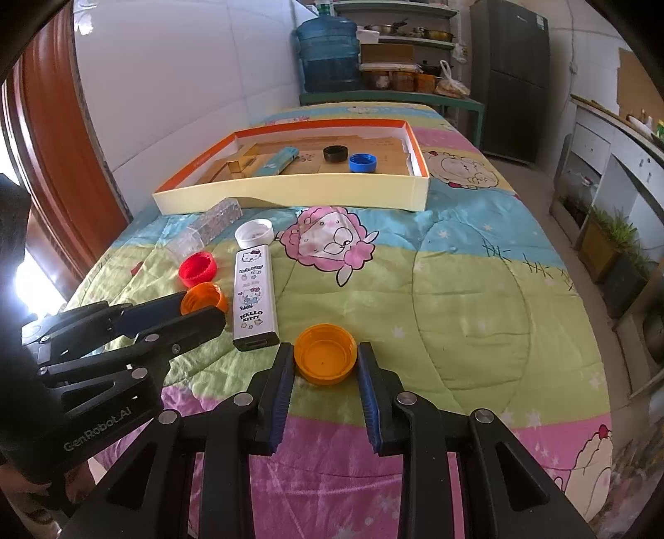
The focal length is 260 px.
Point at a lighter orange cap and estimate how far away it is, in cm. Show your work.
Location: (325, 353)
Endpoints: (325, 323), (325, 385)
Size in the image = 385 - 323 = 62 px
Physical size ≈ 3.0 cm
Depth = focal length * physical size / size in the image = 260 * 3.0 / 62 = 12.6 cm
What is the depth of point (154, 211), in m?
0.28
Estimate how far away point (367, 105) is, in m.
0.63
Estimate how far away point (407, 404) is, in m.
0.07
